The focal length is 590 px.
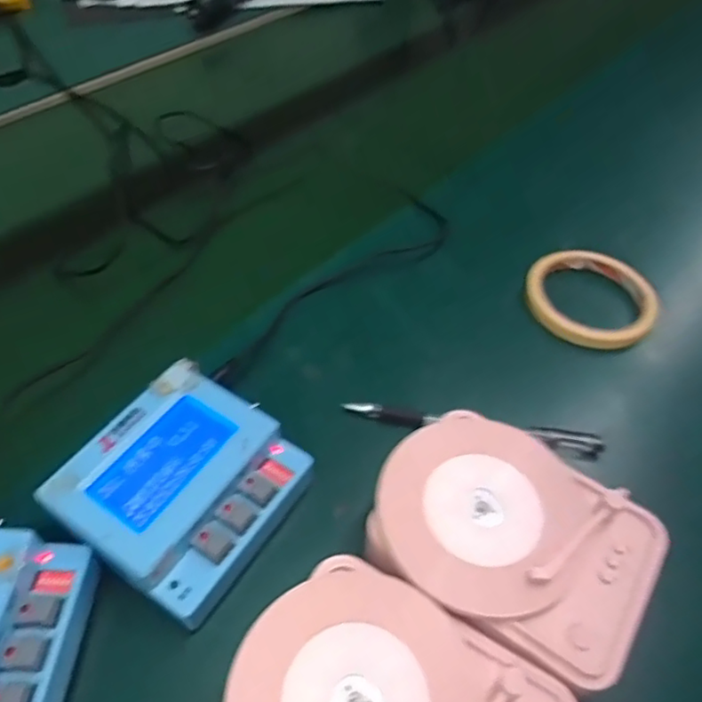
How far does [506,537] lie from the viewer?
0.285 m

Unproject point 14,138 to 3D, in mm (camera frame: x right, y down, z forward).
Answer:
(-347, -220, 612)

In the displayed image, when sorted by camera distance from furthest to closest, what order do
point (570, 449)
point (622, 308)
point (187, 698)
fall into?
point (622, 308) > point (570, 449) > point (187, 698)

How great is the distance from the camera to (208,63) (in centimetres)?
77.0

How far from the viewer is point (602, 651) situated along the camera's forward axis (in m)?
0.258

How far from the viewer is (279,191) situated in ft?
1.792

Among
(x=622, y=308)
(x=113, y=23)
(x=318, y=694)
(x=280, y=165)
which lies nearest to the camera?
(x=318, y=694)

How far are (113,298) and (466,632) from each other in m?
0.372

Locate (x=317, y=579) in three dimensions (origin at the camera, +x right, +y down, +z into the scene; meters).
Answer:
(-0.015, 0.104, 0.270)

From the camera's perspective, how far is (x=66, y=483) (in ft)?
0.972

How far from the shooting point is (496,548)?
28.0 cm

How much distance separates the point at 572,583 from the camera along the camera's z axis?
0.900 ft

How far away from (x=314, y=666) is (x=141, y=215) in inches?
15.32

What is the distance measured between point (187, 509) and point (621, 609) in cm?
20.8

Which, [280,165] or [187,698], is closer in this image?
[187,698]

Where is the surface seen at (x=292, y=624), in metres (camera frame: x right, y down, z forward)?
(-0.025, 0.118, 0.257)

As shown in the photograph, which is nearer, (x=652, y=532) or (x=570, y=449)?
(x=652, y=532)

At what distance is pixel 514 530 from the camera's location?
28.8cm

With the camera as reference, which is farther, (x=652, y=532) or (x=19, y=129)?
(x=19, y=129)

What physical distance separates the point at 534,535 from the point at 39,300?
40.8 centimetres

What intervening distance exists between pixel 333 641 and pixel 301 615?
19 mm

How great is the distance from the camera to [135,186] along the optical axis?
1.640 ft

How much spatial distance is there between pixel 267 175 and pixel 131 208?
0.129 m
